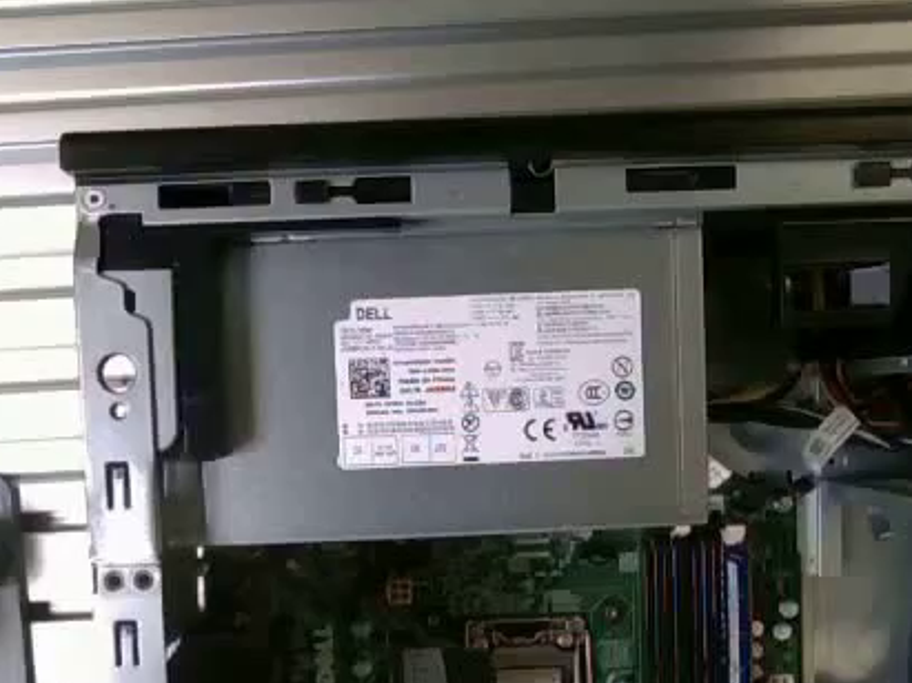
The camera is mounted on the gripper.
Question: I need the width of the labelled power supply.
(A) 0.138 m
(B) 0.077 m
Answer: B

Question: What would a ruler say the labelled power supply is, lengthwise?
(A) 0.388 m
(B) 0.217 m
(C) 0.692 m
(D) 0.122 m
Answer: D

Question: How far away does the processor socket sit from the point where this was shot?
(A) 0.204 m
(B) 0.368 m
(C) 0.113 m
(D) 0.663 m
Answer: B

